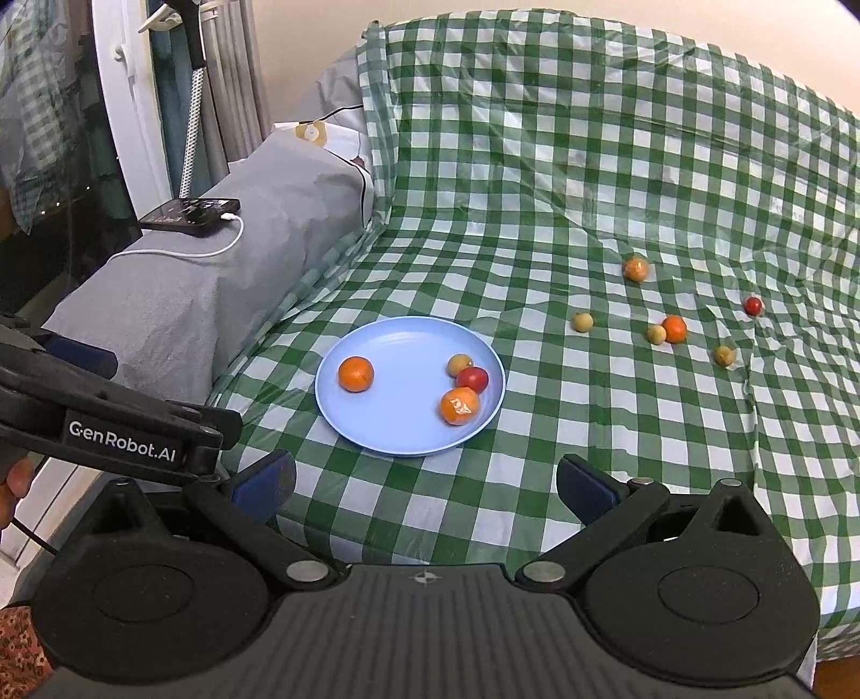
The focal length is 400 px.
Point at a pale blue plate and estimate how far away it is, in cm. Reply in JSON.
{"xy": [395, 418], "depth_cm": 40.5}
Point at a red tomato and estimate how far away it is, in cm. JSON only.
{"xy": [473, 377], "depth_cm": 41.6}
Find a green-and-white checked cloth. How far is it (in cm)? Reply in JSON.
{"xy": [542, 149], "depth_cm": 63.5}
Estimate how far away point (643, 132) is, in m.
0.556
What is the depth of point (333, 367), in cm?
44.2
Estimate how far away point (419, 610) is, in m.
0.049
